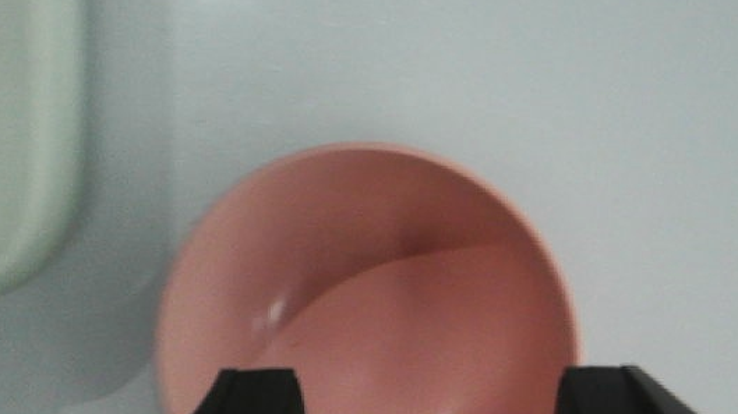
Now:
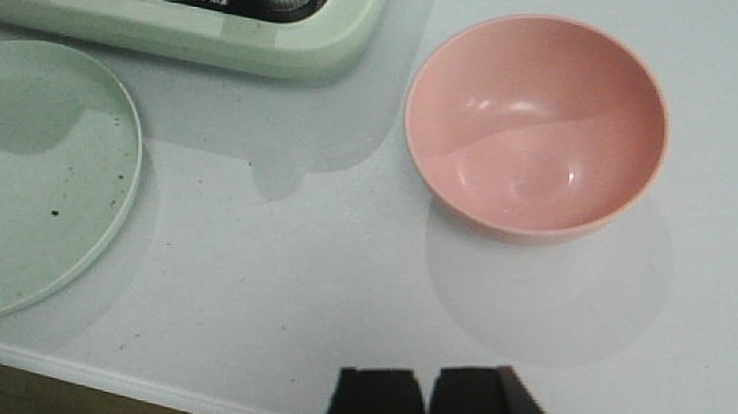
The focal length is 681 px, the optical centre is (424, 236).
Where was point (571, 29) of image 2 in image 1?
[351, 156]
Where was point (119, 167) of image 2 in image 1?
out of view
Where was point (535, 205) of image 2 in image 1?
[369, 413]
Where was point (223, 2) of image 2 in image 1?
out of view
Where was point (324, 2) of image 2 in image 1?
out of view
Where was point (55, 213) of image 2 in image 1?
out of view
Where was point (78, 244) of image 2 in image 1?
out of view
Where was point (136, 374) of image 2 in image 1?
out of view
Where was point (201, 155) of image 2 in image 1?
out of view
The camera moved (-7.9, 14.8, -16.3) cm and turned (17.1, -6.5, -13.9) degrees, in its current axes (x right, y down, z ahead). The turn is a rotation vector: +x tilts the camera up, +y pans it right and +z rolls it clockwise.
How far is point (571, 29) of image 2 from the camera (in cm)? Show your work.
Match in image 1: (351, 156)
Lens distortion: small
Corrected for the turn = (351, 156) rotated by (-17.1, 6.5, 13.9) degrees = (425, 353)
Disparity in y = 353 − 29 = 324 px
Pixels from centre = 353 − 236 = 117 px
Depth = (focal length × move down − pixels from centre × move ahead) ÷ disparity = (681 × 14.8 − 117 × (-16.3)) ÷ 324 = (10078.8 − (-1907.1)) ÷ 324 = 11985.9 ÷ 324 = 37.0 cm
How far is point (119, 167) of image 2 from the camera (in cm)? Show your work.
Match in image 1: out of view, so can't triangulate
Estimated depth ≈ 40.8 cm
